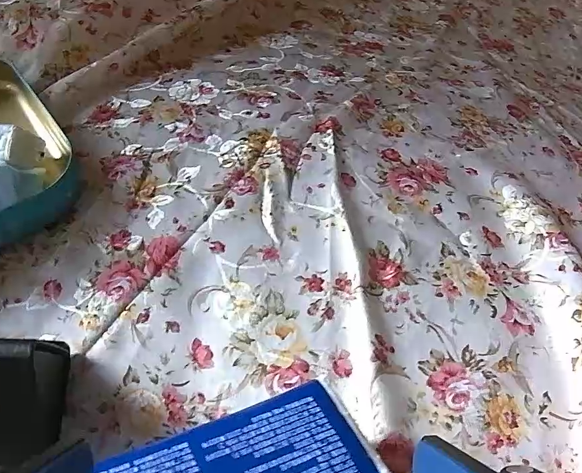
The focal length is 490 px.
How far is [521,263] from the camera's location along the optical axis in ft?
0.973

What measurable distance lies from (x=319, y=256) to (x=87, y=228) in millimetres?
147

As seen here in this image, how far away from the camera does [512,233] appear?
1.027 ft

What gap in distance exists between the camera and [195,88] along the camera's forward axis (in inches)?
16.24

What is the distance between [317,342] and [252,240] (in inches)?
3.05

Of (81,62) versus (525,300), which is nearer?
(525,300)

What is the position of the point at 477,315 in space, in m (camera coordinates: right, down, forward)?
(0.106, 0.042, 0.265)

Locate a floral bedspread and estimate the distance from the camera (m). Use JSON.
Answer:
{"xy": [445, 213], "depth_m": 0.322}

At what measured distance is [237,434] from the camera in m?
0.162

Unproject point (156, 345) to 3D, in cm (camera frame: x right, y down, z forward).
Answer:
(-7.3, 5.8, 25.8)

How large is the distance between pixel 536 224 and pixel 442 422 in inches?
6.26

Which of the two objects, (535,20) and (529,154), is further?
(535,20)

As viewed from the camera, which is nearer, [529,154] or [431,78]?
[529,154]

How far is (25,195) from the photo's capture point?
288 millimetres

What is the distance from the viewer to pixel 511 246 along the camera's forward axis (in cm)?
30.7

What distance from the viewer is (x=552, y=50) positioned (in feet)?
1.955

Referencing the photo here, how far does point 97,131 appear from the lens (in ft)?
1.200

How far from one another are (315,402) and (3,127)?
266 mm
